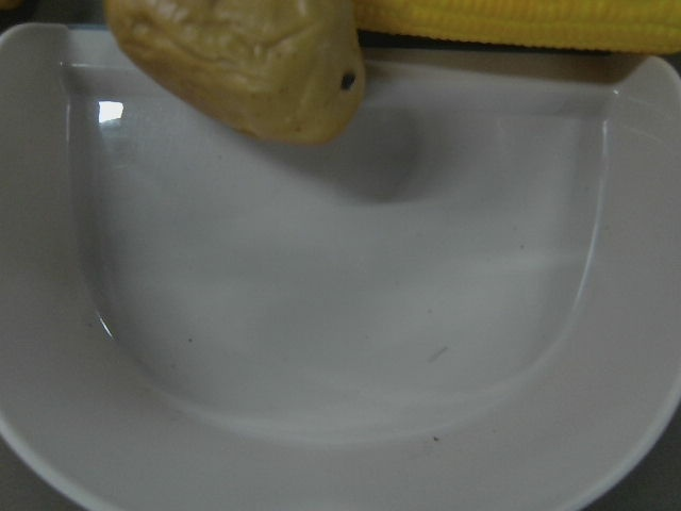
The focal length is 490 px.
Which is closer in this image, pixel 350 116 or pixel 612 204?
pixel 350 116

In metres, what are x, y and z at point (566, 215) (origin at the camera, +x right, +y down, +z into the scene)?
(0.087, -0.017, 0.192)

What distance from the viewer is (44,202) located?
176 mm

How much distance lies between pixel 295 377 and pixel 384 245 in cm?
6.0

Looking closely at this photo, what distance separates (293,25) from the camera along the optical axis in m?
0.131

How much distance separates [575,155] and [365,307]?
10.2cm

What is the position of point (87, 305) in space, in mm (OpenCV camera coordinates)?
(-93, 17, 181)

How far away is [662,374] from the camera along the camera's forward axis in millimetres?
136

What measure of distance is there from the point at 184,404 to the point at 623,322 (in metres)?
0.154

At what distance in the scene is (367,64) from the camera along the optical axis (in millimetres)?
193

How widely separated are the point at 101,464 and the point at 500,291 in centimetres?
14.3

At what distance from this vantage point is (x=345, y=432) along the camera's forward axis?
17.9 cm

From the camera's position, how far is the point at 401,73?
0.634 feet

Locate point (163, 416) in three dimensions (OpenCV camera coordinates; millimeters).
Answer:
(-61, 54, 170)

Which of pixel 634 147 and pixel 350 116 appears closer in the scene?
pixel 350 116

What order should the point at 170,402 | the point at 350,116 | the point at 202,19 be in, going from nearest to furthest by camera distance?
1. the point at 202,19
2. the point at 350,116
3. the point at 170,402

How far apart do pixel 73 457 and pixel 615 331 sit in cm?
16.6

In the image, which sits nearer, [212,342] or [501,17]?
[501,17]

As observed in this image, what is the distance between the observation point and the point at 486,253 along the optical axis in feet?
0.621

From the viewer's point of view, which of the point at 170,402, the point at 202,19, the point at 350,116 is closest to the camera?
the point at 202,19

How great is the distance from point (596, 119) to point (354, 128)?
0.095 m

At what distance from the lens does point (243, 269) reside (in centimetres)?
18.6

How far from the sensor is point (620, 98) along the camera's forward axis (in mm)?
188
